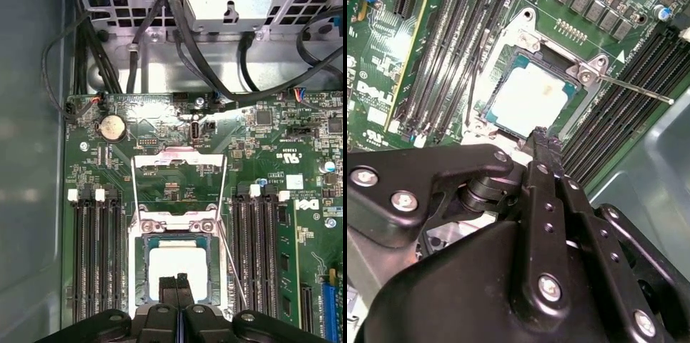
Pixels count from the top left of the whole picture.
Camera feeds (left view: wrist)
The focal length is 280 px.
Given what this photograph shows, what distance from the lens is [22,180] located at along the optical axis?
6.41 inches

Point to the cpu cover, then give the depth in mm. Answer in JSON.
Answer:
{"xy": [178, 159], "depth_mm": 225}

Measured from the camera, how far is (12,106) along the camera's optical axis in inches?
6.05

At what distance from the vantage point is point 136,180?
0.741 feet

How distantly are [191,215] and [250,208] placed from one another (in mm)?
46

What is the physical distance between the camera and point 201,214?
0.22 metres

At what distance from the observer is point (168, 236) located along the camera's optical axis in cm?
21.7

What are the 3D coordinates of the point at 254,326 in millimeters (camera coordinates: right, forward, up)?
(29, 100, -55)

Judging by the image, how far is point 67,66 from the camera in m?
0.24

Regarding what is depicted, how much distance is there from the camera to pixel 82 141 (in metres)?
0.23

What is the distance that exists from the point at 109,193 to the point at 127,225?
1.28 inches

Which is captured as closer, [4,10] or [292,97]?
[4,10]

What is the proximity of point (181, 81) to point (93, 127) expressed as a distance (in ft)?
0.28

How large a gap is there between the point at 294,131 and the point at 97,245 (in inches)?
6.97

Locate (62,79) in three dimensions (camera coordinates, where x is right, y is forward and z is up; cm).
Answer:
(-9.0, 22.8, 7.5)

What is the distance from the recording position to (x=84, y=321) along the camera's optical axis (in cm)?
9.8

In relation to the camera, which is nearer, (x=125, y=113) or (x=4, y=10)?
(x=4, y=10)
